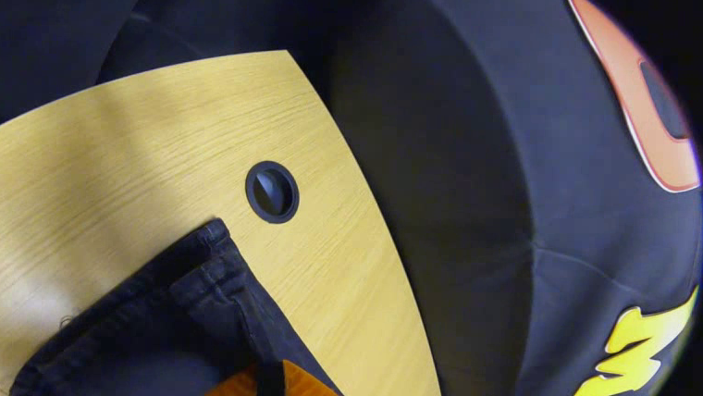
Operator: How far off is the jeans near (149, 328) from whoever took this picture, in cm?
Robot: 11.2 cm
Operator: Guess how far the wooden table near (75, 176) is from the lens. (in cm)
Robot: 10.6 cm
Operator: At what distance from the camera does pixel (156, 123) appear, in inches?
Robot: 6.2 in
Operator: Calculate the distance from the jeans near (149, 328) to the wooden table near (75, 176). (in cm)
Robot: 10.5 cm
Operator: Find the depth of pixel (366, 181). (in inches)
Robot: 14.0 in
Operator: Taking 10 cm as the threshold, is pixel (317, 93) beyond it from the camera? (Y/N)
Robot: Y
